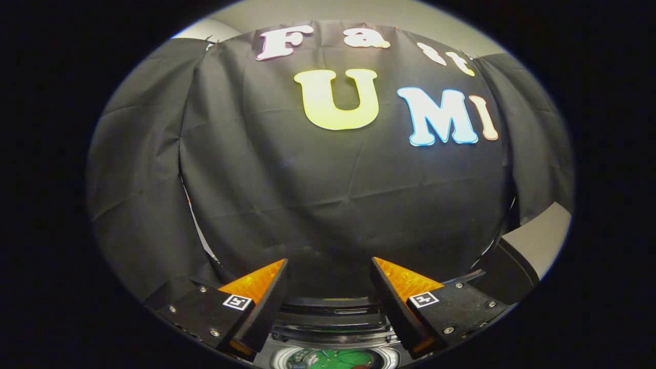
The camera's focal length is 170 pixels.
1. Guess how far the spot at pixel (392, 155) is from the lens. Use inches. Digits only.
22.8
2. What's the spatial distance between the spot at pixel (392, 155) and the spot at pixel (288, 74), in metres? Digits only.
0.550
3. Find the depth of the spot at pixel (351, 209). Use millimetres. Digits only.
590
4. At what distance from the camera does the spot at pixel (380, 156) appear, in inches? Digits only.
22.7
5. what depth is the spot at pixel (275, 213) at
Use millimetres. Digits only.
551
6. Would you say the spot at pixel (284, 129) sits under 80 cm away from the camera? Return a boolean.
true
